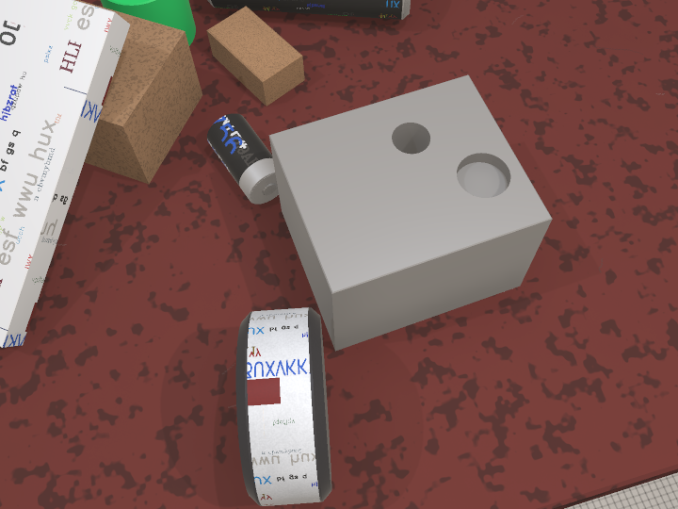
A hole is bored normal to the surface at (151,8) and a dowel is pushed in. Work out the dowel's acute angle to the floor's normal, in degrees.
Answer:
90
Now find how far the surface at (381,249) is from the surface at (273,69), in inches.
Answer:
6.6
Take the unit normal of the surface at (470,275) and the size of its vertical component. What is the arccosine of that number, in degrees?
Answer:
90
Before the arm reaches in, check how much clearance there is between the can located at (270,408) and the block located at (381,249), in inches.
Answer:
0.2
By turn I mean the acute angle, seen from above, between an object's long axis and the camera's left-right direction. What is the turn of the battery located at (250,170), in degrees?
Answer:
57
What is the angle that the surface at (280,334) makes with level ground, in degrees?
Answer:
26
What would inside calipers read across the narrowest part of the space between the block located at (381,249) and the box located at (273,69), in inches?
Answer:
3.0
